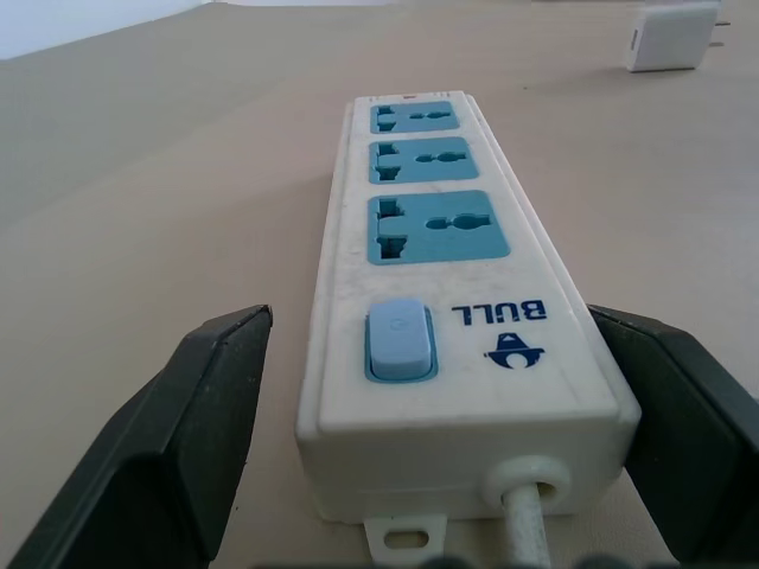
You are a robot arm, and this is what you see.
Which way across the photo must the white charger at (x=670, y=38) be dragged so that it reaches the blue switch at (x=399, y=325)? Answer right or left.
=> Left.
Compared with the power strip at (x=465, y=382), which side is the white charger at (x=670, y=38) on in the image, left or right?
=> Right.
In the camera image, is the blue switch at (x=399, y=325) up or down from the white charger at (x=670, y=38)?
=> Down.
